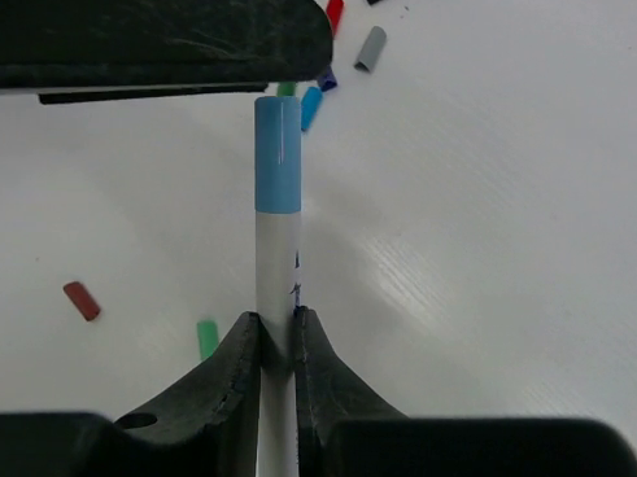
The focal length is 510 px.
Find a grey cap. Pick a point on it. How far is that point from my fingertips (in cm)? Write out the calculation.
Where the fingertips would meet: pixel (280, 322), depth ≈ 14.9 cm
Grey cap: pixel (371, 48), depth ≈ 35.5 cm
Forward = object depth - fingertip depth = 35.5 - 14.9 = 20.6 cm
Right of the fingertips ≈ 5.6 cm
Down from the fingertips ≈ -16.4 cm
Total distance = √(forward² + right² + down²) = √(20.6² + 5.6² + (-16.4)²) = 26.9 cm
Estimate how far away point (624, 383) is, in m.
0.28
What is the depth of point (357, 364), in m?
0.31
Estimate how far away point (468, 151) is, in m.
0.33
